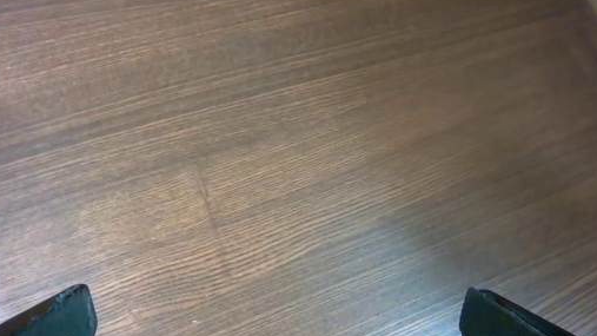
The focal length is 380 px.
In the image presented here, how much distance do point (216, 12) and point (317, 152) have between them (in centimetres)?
16.2

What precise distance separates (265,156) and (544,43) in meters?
0.342

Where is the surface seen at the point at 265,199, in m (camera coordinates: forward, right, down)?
(0.314, -0.027, 0.026)

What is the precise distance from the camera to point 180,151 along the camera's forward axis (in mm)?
310

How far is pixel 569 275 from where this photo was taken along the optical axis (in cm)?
35.4

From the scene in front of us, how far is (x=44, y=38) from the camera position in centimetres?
31.1

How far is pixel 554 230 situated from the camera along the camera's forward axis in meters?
0.363

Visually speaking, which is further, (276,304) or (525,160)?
(525,160)

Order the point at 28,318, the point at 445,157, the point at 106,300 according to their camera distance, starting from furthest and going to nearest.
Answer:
the point at 445,157 → the point at 106,300 → the point at 28,318

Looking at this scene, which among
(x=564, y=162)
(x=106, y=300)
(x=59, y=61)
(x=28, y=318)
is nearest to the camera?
(x=28, y=318)

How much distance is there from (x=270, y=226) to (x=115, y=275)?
0.120 meters

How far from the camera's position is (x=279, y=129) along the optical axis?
33.3cm

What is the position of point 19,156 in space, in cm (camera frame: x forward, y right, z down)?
(28.3, -21.3, -0.9)

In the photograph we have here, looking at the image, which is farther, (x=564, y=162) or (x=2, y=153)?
(x=564, y=162)

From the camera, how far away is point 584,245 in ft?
1.200

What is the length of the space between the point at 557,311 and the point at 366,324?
0.179 m

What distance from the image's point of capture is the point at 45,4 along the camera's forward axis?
31.9 centimetres

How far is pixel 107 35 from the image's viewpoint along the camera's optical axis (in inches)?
12.72

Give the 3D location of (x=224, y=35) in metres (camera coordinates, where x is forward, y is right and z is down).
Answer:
(0.346, -0.068, -0.121)

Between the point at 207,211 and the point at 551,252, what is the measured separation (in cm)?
31.3

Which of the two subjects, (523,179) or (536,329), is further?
(523,179)

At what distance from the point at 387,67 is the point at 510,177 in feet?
0.515

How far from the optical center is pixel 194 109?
0.322 m
